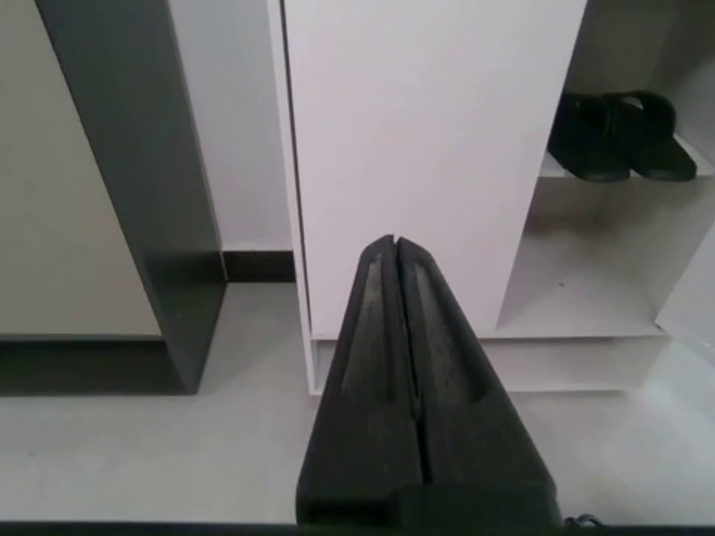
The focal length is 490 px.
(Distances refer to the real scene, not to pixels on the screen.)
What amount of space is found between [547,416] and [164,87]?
645 mm

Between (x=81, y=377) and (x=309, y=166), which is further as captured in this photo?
(x=81, y=377)

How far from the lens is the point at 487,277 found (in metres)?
0.54

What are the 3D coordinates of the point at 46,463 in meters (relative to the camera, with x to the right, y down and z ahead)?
(-0.389, 0.246, 0.600)

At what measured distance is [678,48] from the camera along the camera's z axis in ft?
1.91

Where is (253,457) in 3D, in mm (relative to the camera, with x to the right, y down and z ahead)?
(-130, 239, 607)

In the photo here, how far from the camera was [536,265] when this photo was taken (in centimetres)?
68.0

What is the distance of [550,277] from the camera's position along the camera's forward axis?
2.183 ft

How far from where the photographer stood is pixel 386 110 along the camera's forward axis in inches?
16.57

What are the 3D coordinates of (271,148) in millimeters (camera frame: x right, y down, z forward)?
(-125, -175, 714)

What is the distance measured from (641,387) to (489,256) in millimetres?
347

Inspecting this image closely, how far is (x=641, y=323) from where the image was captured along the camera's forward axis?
60.2cm

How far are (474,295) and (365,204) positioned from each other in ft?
0.58

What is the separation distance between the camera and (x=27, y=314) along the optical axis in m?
0.56

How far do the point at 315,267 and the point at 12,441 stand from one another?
471 millimetres

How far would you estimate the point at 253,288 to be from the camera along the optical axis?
84.6 centimetres

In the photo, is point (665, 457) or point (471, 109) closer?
point (471, 109)

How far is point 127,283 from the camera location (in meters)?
0.54

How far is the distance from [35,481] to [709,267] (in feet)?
2.69

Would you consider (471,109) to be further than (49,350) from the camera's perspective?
No

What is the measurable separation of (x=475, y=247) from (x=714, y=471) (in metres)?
0.43
